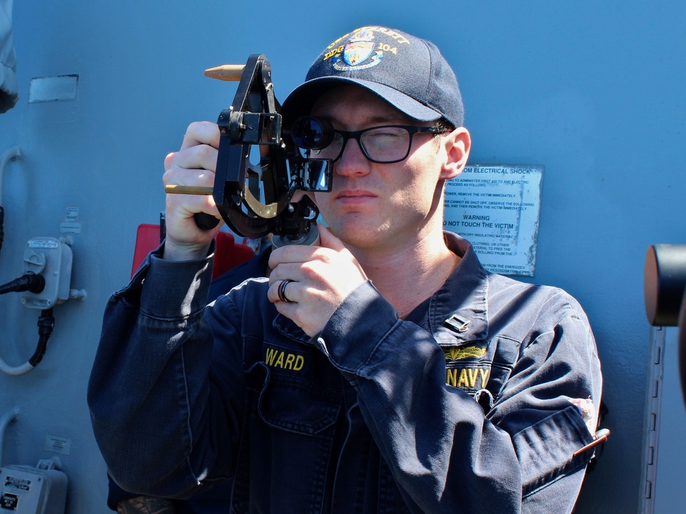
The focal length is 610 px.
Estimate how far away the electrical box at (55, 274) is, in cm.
228.3
